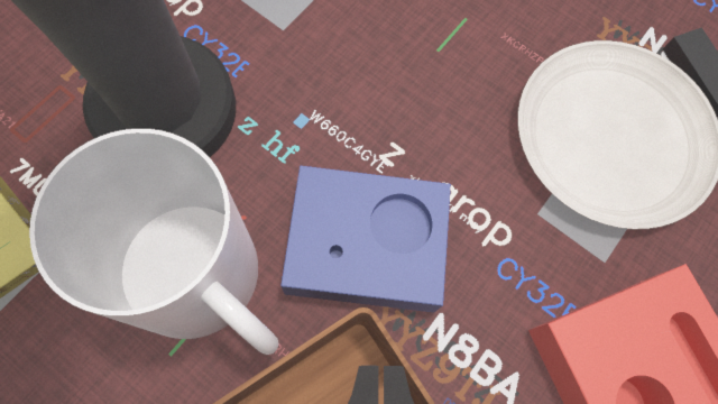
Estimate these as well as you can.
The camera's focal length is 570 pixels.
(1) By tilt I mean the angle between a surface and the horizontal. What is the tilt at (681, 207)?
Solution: 45°
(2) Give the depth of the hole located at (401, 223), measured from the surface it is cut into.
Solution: 1 cm
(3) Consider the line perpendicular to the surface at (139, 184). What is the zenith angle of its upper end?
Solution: 89°
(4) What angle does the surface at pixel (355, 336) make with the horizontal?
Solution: 1°
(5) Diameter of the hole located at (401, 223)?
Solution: 4 cm
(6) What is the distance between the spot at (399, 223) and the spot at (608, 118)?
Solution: 16 cm
